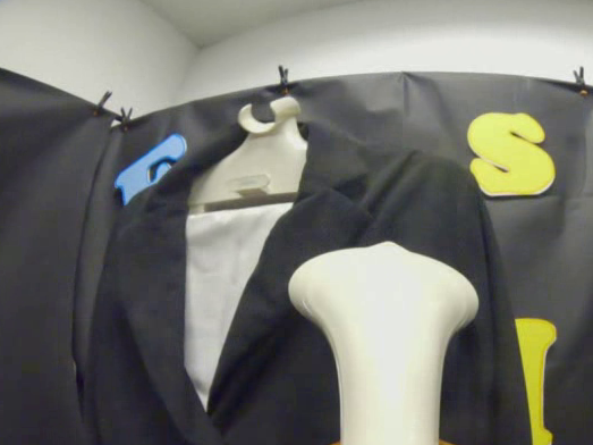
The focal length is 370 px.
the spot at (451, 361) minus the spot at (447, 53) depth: -85.1 cm.
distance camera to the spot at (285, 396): 22.7 cm.
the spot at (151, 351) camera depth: 26.9 cm.
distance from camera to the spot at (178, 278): 30.8 cm.
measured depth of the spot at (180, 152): 93.0 cm.
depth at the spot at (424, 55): 113.7 cm.
